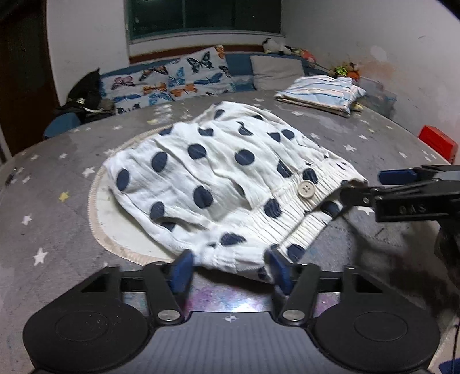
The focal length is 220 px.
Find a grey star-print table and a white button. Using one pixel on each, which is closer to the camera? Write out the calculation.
Grey star-print table: pixel (57, 201), depth: about 22.9 cm
White button: pixel (306, 188), depth: about 19.7 cm
Depths: 19.7 < 22.9
Closer: white button
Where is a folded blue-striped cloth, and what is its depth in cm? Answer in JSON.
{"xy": [322, 91], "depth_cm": 47.2}
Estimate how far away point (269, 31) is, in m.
2.30
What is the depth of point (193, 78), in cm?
161.5
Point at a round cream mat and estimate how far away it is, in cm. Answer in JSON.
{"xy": [115, 230], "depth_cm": 19.6}
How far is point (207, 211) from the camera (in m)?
0.19
